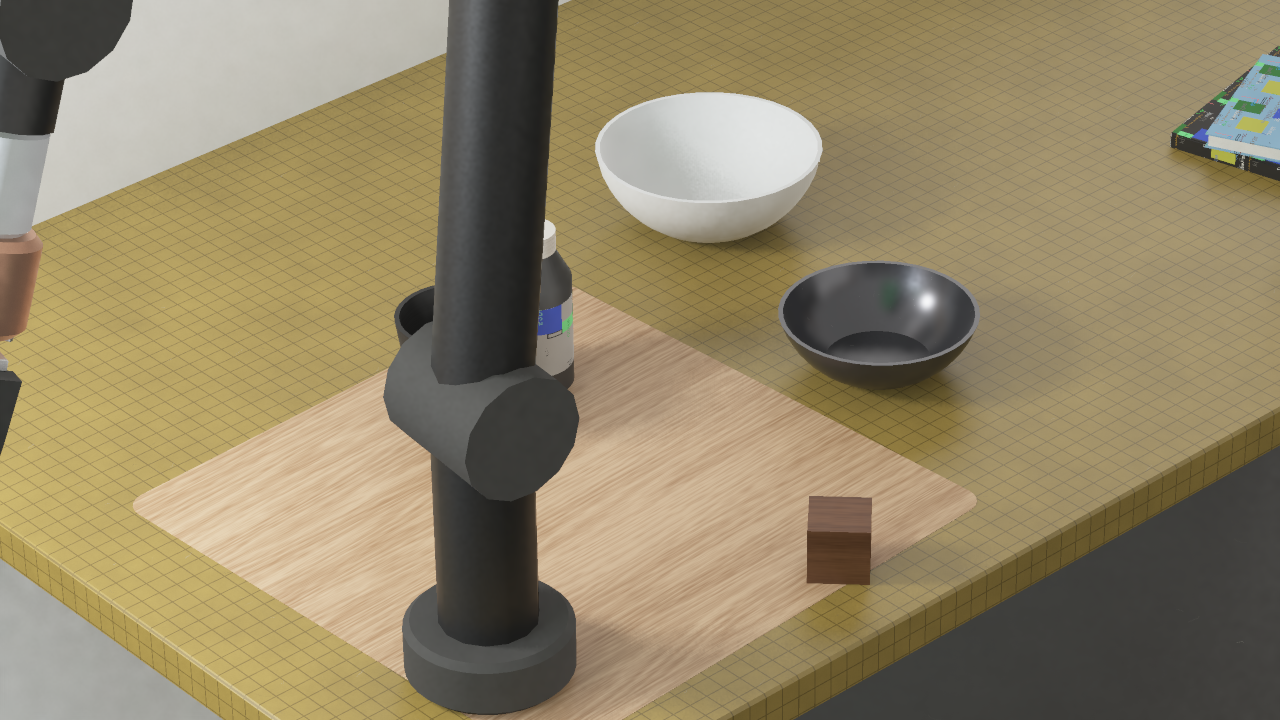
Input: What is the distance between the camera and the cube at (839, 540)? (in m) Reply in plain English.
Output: Around 2.49 m.
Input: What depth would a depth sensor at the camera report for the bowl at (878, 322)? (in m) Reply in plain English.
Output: It's about 2.73 m away.
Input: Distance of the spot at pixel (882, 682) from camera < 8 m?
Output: Yes.
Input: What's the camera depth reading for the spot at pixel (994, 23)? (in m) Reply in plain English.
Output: Estimated at 3.09 m.
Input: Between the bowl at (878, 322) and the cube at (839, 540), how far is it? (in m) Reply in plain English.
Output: The distance is about 0.28 m.
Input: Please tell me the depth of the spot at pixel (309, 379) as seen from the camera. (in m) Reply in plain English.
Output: The camera is 2.70 m from the spot at pixel (309, 379).
